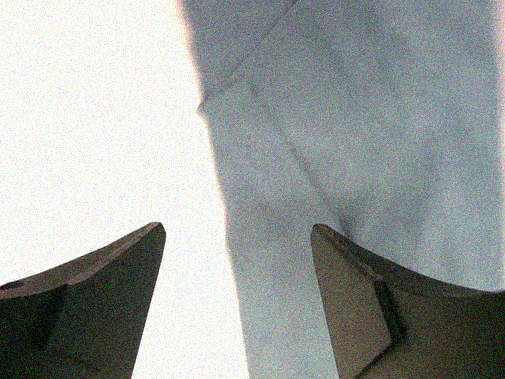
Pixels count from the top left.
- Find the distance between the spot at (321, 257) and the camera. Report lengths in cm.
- Roughly 13.2 cm.
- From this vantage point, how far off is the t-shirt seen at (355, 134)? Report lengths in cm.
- About 27.1 cm.
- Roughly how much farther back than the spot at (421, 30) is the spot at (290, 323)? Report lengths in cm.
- Depth difference is 4.9 cm.
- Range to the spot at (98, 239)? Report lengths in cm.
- The camera is 29.6 cm from the spot at (98, 239).
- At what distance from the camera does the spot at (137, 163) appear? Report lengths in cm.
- It's roughly 28.1 cm from the lens.
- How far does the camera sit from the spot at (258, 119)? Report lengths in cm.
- It's 27.0 cm away.
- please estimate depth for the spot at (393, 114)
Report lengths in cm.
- Roughly 26.7 cm from the viewpoint.
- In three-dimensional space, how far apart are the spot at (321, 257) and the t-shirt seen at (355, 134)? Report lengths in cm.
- Straight line: 17.2 cm.
